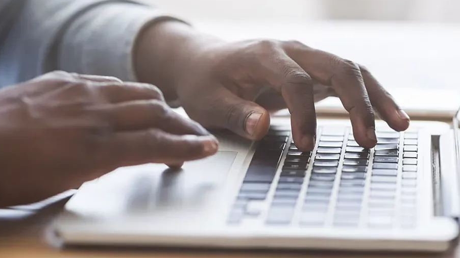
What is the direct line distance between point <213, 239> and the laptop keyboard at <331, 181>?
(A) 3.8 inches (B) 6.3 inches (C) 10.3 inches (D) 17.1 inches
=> A
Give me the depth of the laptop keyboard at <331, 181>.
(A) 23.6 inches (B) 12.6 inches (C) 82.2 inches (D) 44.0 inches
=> A
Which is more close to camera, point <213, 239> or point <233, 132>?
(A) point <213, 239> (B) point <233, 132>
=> A
